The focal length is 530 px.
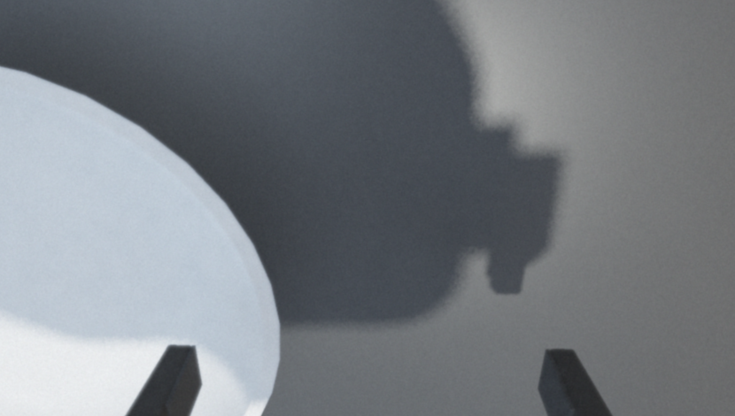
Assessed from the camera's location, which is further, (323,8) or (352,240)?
(352,240)

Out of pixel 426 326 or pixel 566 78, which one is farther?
pixel 426 326

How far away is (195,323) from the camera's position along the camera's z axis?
119 millimetres

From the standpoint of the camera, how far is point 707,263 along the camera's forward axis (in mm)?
121

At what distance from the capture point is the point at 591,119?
0.105 metres

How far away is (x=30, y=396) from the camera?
126 millimetres

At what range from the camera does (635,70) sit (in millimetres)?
101

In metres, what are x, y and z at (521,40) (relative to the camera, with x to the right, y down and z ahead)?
(0.028, -0.031, 0.098)

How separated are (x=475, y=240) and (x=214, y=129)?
59mm

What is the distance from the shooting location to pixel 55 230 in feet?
0.357

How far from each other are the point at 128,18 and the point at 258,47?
0.023 metres

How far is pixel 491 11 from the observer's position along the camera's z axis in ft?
0.314

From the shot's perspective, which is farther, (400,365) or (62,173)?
(400,365)

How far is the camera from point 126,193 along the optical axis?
0.344 ft

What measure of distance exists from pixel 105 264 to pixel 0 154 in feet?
0.094

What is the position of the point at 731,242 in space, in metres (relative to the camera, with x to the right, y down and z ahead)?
(0.081, 0.008, 0.118)

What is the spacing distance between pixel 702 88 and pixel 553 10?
34 mm
